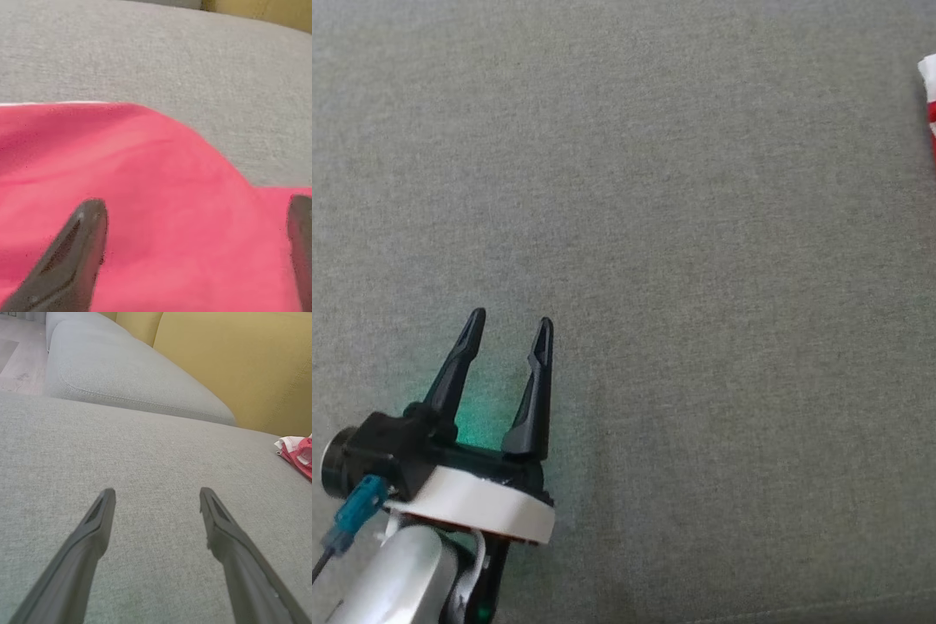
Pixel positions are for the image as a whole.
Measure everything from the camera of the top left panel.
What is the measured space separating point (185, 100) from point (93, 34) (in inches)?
3.07

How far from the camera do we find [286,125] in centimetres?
29.1

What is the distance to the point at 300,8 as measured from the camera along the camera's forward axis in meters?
0.43

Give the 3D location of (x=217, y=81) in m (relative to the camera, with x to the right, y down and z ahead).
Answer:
(0.040, -0.049, 0.301)

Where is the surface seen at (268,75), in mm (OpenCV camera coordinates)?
(80, -56, 321)

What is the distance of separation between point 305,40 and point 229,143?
159 millimetres

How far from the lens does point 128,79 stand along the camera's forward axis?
0.28 metres

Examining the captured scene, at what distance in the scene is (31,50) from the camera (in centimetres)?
28.1

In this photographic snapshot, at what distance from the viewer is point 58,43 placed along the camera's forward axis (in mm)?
290

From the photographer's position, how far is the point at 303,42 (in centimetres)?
36.7

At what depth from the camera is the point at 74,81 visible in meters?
0.27

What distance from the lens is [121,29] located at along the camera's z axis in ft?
1.04
